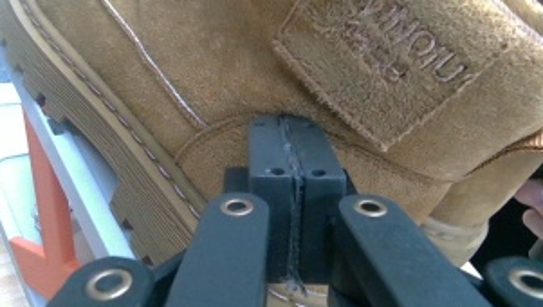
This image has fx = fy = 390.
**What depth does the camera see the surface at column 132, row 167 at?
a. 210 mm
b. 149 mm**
b

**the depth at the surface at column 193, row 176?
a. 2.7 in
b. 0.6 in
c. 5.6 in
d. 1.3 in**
c

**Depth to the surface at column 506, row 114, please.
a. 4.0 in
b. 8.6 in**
a

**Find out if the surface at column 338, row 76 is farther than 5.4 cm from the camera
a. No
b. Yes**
b

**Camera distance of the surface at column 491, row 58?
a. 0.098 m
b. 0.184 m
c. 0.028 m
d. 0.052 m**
a

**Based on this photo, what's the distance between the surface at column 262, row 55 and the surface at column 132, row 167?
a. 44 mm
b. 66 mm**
b

